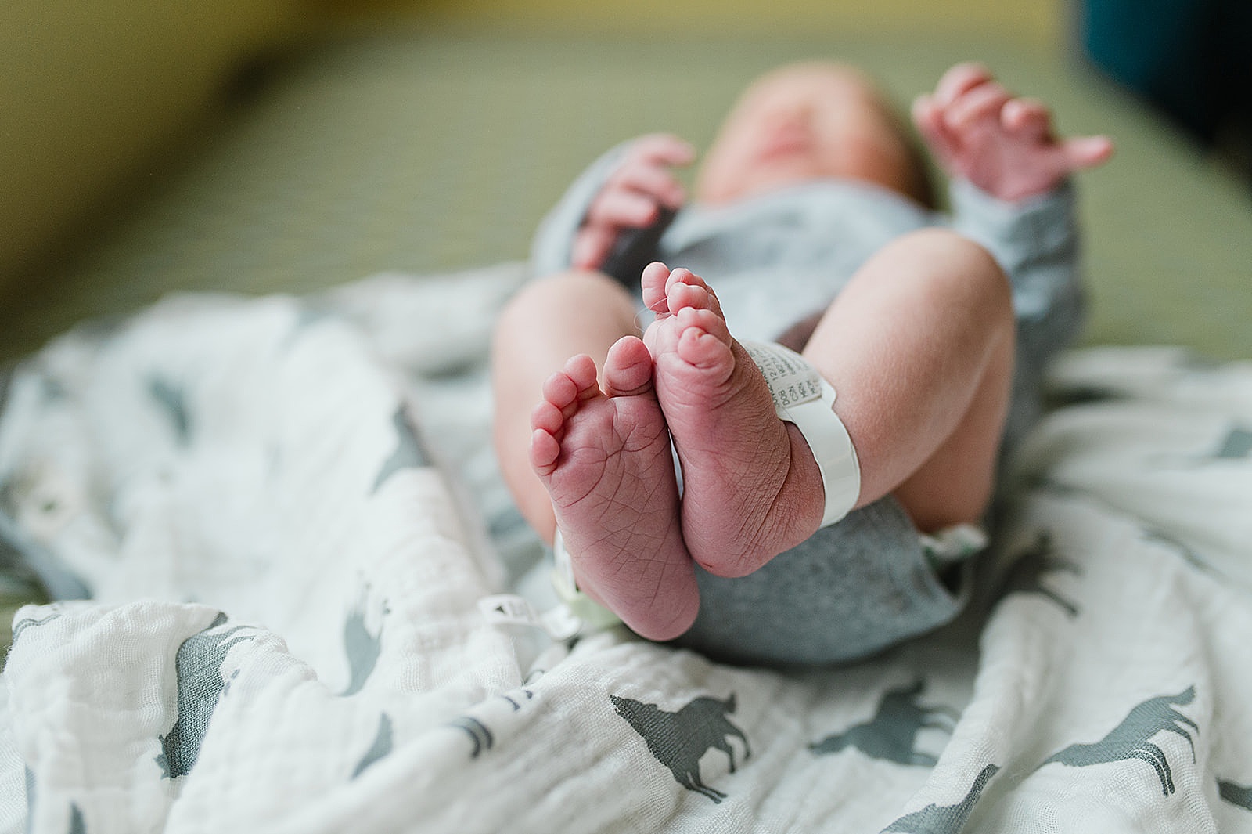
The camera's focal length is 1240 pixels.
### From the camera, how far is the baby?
The picture puts the baby at a depth of 0.352 m.

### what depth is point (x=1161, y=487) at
Point (x=1161, y=487) appears at a camera distance of 0.434 m.

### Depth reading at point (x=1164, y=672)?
Point (x=1164, y=672) is at a depth of 0.359 m.

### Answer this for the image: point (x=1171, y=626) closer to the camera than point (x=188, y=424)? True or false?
true

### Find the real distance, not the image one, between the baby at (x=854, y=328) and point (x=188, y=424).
The baby at (x=854, y=328) and point (x=188, y=424) sit about 0.284 m from each other.

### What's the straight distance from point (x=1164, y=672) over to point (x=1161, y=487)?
The 3D distance between point (x=1164, y=672) and point (x=1161, y=487) comes to 0.095 m.

